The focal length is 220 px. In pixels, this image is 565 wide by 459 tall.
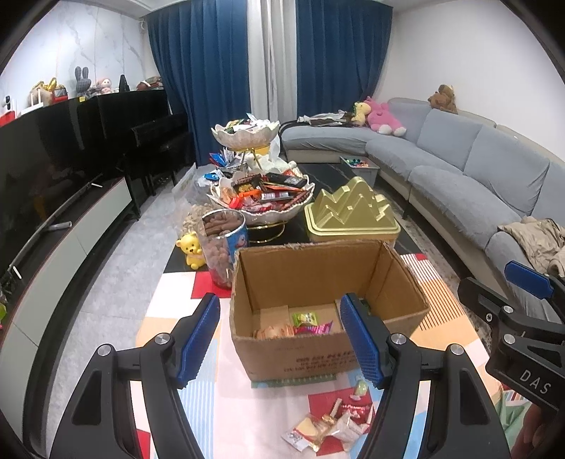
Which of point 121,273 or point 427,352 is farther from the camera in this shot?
point 121,273

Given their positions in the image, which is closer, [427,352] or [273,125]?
[427,352]

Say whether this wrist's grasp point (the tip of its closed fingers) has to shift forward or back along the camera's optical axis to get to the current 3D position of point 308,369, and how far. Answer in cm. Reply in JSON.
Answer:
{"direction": "forward", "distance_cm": 12.3}

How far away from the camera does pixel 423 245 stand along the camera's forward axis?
1106 millimetres

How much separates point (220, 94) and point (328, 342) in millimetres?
2585

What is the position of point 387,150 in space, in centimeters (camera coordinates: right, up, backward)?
(80.3, 67.5, -138.9)

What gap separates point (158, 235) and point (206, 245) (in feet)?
3.825

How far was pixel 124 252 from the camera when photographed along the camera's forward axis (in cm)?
117.5

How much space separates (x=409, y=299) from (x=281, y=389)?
0.227 meters

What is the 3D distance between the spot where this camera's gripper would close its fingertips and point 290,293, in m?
0.241

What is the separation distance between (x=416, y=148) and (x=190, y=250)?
194.3 cm

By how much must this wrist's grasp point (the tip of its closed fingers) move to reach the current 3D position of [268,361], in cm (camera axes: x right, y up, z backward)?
(-1.4, -10.5, -9.3)

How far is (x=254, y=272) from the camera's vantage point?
1.081 ft

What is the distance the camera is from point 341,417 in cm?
20.0

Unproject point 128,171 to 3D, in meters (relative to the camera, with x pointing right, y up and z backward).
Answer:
(-1.177, 0.536, -1.323)

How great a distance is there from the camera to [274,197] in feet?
1.671

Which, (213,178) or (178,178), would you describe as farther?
(178,178)

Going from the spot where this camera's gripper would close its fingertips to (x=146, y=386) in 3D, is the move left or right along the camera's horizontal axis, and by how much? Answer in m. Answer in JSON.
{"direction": "left", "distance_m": 0.043}

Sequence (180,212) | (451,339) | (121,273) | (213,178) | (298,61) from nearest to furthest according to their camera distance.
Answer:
(451,339) < (180,212) < (213,178) < (121,273) < (298,61)

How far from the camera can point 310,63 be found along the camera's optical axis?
6.136 feet

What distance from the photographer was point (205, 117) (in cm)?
211.5

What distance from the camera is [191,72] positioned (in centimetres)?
175.6

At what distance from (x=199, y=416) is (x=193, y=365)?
0.917 feet

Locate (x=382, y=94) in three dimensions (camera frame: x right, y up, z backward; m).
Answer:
(1.360, 1.923, -2.163)

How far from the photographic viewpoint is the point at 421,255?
1.596 ft

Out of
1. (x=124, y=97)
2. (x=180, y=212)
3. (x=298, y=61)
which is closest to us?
(x=180, y=212)

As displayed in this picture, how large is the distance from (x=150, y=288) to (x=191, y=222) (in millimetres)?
698
